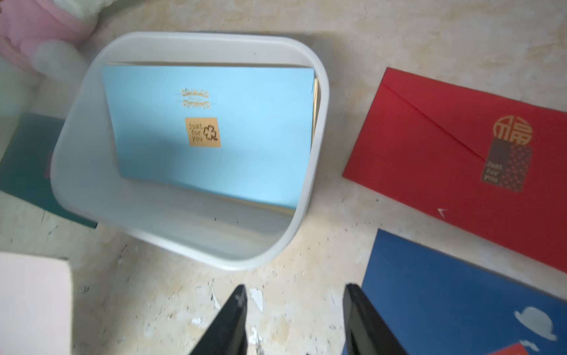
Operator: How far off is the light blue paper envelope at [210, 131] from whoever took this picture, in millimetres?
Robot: roughly 207 millimetres
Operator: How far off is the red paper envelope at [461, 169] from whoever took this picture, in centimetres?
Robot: roughly 18.0 centimetres
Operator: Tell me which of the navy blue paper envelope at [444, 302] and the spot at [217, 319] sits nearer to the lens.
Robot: the spot at [217, 319]
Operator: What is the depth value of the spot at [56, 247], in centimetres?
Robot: roughly 27.8 centimetres
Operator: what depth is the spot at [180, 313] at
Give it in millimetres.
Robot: roughly 221 millimetres
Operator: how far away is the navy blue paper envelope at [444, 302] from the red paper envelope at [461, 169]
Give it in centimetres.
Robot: roughly 9.8 centimetres
